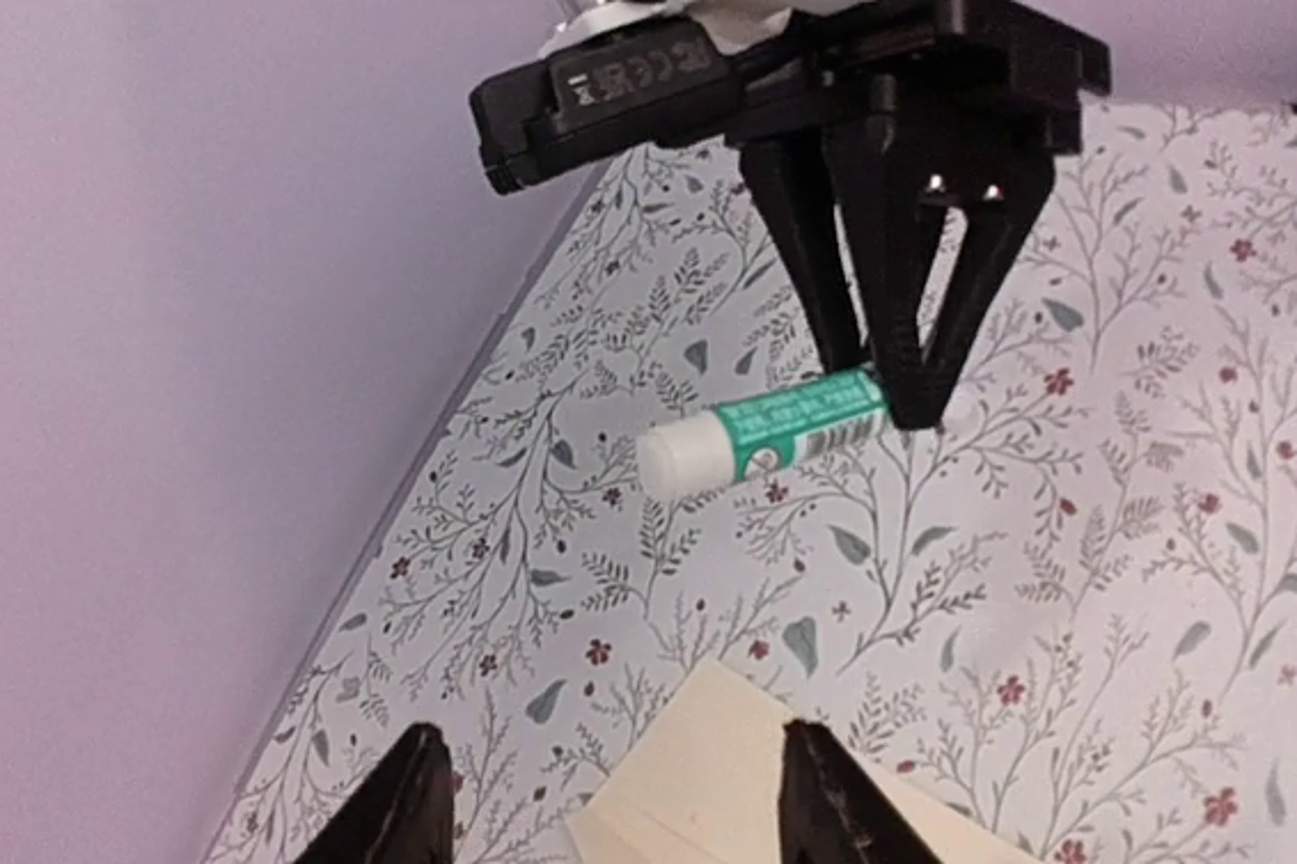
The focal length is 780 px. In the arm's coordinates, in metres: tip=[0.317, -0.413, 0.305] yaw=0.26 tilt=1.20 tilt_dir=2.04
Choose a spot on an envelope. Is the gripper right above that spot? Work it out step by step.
Envelope: pixel (677, 842)
Spot straight below the gripper: (921, 846)
Offset right in the picture ≈ -0.124 m
Offset up in the picture ≈ 0.019 m
Picture right, in the arm's axes = (cos(yaw), sin(yaw)) = (cos(0.26), sin(0.26)) = (0.966, 0.257)
Picture up, in the arm's axes = (-sin(yaw), cos(yaw)) = (-0.257, 0.966)
Move = offset right × picture right + offset up × picture up = -0.124 × (0.966, 0.257) + 0.019 × (-0.257, 0.966) = (-0.125, -0.014) m
Goal = tip + move = (0.317, -0.413) + (-0.125, -0.014) = (0.192, -0.427) m
Length of the move = √((-0.125)² + (-0.014)²) = 0.126 m
Lined up (within 0.02 m)? 0.126 ≥ 0.02, so no
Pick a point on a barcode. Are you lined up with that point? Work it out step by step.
Barcode: pixel (844, 434)
Spot straight below the gripper: (921, 846)
Offset right in the picture ≈ 0.027 m, after correcting for the viewing angle (in raw pixels, the point is left of the landing spot)
Offset up in the picture ≈ 0.086 m
Picture right, in the arm's axes = (cos(yaw), sin(yaw)) = (cos(0.26), sin(0.26)) = (0.966, 0.257)
Picture up, in the arm's axes = (-sin(yaw), cos(yaw)) = (-0.257, 0.966)
Move = offset right × picture right + offset up × picture up = 0.027 × (0.966, 0.257) + 0.086 × (-0.257, 0.966) = (0.004, 0.090) m
Goal = tip + move = (0.317, -0.413) + (0.004, 0.090) = (0.321, -0.323) m
Length of the move = √(0.004² + 0.090²) = 0.090 m
Lined up (within 0.02 m)? 0.090 ≥ 0.02, so no
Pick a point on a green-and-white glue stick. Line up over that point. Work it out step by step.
Green-and-white glue stick: pixel (734, 441)
Spot straight below the gripper: (921, 846)
Offset right in the picture ≈ 0.005 m, after correcting for the viewing angle (in raw pixels, the point is left of the landing spot)
Offset up in the picture ≈ 0.078 m
Picture right, in the arm's axes = (cos(yaw), sin(yaw)) = (cos(0.26), sin(0.26)) = (0.966, 0.257)
Picture up, in the arm's axes = (-sin(yaw), cos(yaw)) = (-0.257, 0.966)
Move = offset right × picture right + offset up × picture up = 0.005 × (0.966, 0.257) + 0.078 × (-0.257, 0.966) = (-0.015, 0.077) m
Goal = tip + move = (0.317, -0.413) + (-0.015, 0.077) = (0.302, -0.336) m
Length of the move = √((-0.015)² + 0.077²) = 0.078 m
Lined up to begin with (within 0.02 m)? 0.078 ≥ 0.02, so no
